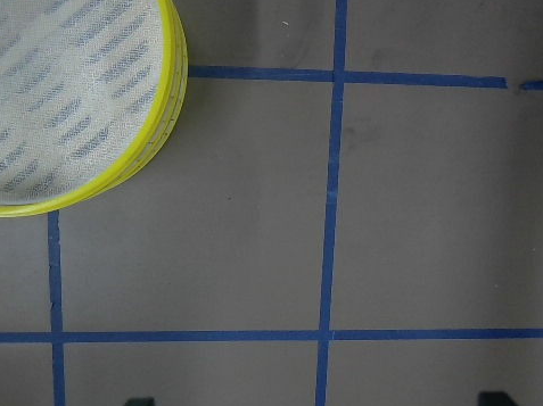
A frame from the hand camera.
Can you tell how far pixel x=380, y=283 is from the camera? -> 490 millimeters or so.
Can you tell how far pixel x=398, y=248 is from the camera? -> 486 millimeters or so.
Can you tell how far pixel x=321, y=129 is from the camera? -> 462 millimeters or so.
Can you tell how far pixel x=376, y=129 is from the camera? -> 466 millimeters or so.
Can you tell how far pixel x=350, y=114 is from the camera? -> 462 millimeters or so.
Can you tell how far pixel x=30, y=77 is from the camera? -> 355 millimeters or so.
